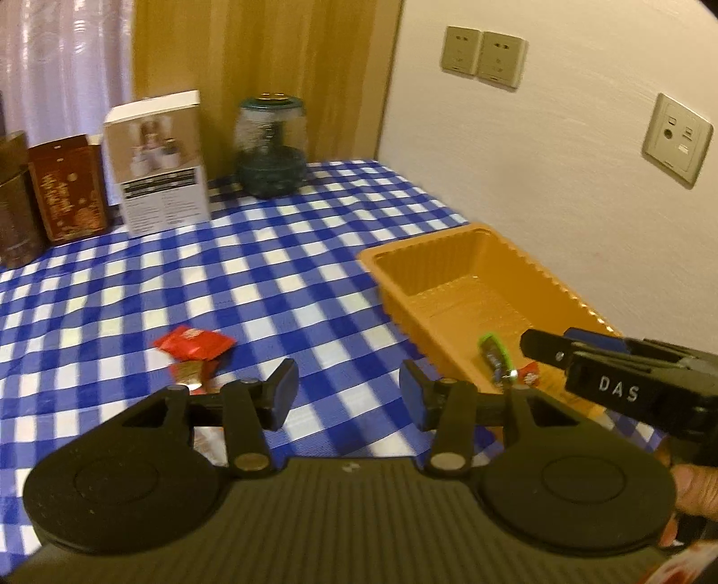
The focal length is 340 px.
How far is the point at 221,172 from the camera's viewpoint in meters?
0.579

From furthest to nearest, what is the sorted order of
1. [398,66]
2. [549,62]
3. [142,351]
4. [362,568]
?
1. [398,66]
2. [549,62]
3. [142,351]
4. [362,568]

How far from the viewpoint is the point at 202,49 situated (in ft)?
1.361

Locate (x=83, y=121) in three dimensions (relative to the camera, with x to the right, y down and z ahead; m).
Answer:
(-1.061, -0.649, 0.907)

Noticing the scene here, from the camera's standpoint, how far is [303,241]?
46.3 centimetres

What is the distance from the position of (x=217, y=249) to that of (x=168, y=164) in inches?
5.53

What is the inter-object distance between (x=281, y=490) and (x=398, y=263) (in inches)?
12.86

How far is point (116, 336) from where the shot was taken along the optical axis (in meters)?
0.295

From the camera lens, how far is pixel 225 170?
22.91 inches

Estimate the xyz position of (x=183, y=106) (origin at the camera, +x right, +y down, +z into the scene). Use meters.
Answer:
(-0.214, -0.228, 0.352)

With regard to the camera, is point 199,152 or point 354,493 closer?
point 354,493

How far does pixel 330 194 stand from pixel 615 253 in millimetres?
472

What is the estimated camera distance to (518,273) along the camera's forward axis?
1.282ft

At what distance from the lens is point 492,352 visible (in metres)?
0.305

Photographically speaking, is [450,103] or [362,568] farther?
[450,103]

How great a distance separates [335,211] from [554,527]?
52.6 cm

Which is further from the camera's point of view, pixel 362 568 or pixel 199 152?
pixel 199 152

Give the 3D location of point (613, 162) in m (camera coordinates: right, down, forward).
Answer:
(0.345, -0.156, 0.314)

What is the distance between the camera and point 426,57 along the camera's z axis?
1.742ft

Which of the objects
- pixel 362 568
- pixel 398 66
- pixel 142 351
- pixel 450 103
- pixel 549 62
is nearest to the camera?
pixel 362 568

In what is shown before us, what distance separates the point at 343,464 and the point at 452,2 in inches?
26.84

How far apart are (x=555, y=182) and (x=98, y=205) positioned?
2.219 feet

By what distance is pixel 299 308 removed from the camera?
0.364 metres
